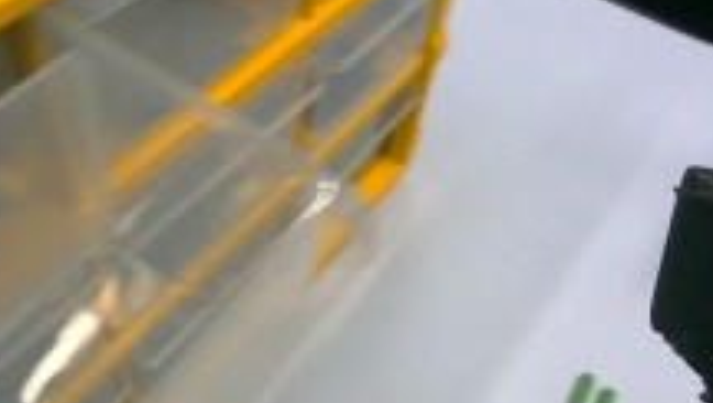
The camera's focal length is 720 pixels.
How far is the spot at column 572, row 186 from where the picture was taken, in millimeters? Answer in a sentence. The spot at column 572, row 186 is at a depth of 540 mm.
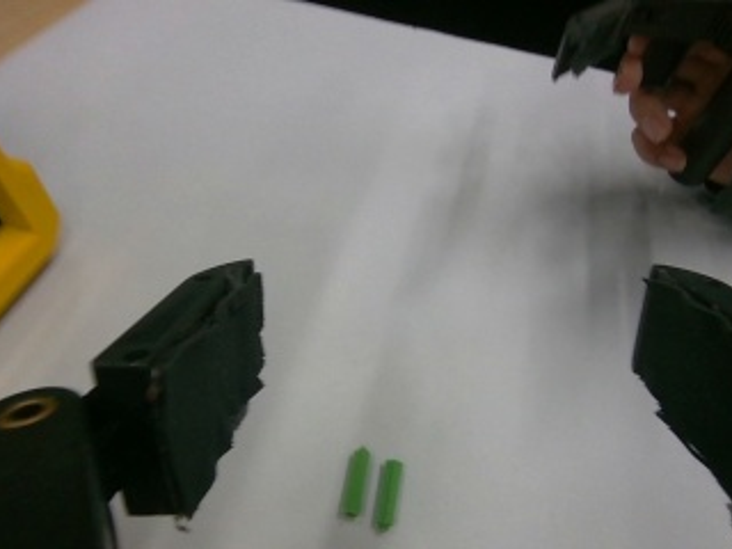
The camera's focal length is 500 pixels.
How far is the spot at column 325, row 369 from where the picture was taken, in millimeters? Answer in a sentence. The spot at column 325, row 369 is at a depth of 222 mm.
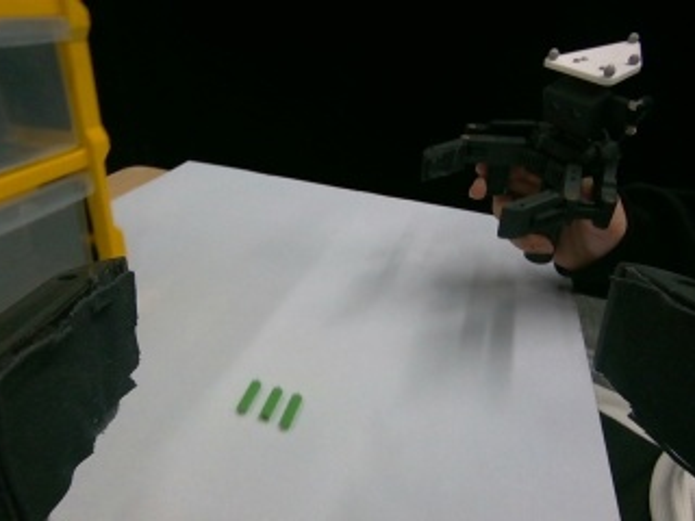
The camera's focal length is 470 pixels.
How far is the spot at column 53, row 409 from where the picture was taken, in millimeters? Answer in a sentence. The spot at column 53, row 409 is at a depth of 65 mm.
